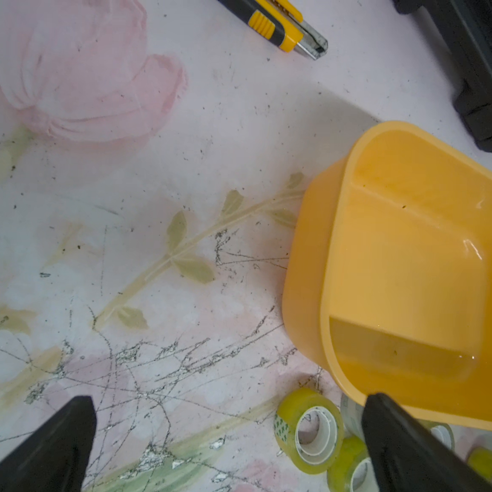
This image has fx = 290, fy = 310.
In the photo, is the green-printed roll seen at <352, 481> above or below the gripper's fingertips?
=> Below
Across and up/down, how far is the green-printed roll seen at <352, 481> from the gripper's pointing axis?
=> 8.8 cm to the right and 14.4 cm down
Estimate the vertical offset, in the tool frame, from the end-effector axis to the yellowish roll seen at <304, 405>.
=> 9.1 cm down
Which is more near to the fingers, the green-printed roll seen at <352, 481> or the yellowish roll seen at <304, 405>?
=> The yellowish roll
